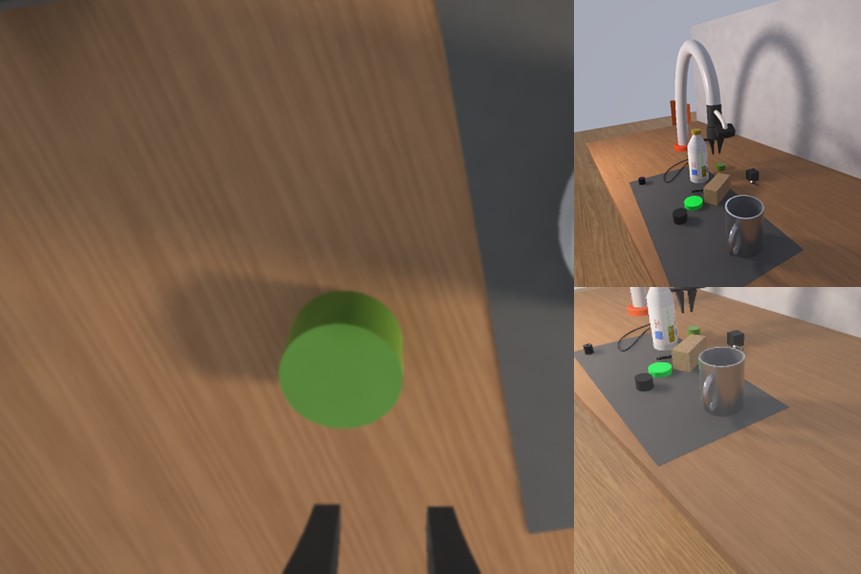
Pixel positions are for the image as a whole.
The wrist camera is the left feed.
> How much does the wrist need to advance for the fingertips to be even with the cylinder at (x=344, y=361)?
Something like 0.041 metres.
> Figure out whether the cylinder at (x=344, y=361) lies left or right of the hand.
I'd say left.
